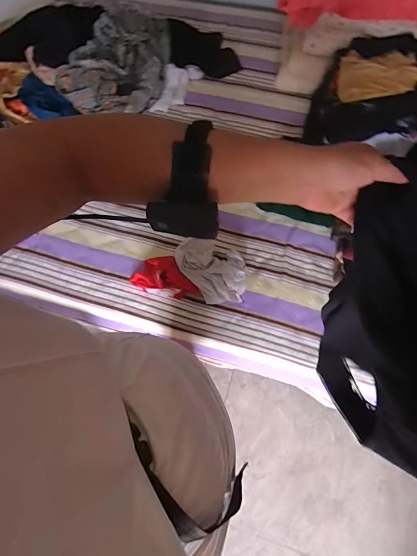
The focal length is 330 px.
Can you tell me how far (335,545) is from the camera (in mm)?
1121

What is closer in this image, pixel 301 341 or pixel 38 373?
pixel 38 373

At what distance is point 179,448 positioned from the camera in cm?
30.8

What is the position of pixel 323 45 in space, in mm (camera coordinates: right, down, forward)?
(391, -792, 1080)

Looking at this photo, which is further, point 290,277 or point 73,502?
point 290,277

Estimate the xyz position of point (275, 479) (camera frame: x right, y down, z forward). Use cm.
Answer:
(24.4, 73.0, 119.5)

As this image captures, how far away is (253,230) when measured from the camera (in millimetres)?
1051

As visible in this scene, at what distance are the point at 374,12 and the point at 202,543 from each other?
4.381ft

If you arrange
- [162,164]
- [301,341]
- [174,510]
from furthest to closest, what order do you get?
[301,341], [162,164], [174,510]

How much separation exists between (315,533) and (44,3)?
7.876 feet

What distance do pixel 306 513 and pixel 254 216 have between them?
1059 mm

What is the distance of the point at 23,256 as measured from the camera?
106.2cm

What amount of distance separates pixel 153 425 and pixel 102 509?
0.326ft

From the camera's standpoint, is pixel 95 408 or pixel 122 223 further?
pixel 122 223

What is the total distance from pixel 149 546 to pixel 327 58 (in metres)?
1.369

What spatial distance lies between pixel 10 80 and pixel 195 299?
1.049 m

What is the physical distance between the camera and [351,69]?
0.994m

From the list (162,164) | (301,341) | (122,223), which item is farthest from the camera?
(122,223)

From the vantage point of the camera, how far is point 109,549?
0.662 ft

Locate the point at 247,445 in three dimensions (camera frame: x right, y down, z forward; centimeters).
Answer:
(14.4, 62.1, 122.5)

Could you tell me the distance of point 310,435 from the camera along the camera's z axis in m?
1.256

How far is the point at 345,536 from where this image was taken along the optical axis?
3.747 feet

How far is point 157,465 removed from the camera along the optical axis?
292mm
